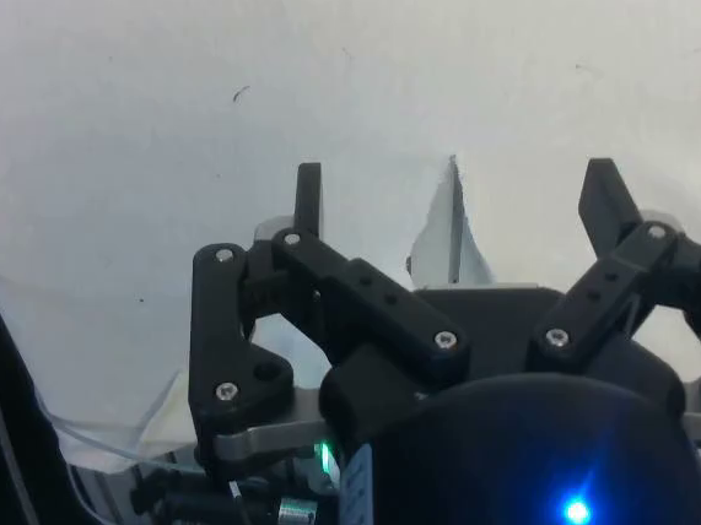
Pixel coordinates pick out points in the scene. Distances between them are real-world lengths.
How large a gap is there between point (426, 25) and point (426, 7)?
1.1cm

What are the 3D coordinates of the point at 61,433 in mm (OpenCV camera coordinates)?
(-280, 167, 731)

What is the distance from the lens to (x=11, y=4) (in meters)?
0.471

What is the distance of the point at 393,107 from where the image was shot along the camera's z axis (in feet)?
1.688

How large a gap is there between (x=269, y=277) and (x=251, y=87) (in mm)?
353

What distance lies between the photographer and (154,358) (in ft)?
2.207

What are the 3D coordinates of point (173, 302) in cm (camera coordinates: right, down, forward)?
(-14.9, 3.4, 63.0)

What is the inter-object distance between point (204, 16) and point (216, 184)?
12.5cm

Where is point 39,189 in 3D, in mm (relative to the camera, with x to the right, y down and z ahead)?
(-228, -53, 558)

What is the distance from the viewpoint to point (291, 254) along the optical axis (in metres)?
0.174

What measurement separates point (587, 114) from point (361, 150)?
0.158m

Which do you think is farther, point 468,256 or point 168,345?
point 168,345

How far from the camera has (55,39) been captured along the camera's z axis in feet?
1.595

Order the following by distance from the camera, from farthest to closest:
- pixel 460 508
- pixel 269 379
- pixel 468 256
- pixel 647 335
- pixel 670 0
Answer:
pixel 647 335 > pixel 468 256 > pixel 670 0 > pixel 269 379 > pixel 460 508

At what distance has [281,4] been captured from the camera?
0.471 metres

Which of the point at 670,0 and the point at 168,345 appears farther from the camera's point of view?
the point at 168,345

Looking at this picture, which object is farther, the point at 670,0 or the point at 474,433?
the point at 670,0

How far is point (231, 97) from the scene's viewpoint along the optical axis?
0.511m

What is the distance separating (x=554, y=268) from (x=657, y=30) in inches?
7.76

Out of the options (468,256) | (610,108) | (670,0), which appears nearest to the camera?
(670,0)

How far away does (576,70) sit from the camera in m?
0.497

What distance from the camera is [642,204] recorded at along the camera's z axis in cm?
56.4

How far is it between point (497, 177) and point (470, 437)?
45.6 centimetres
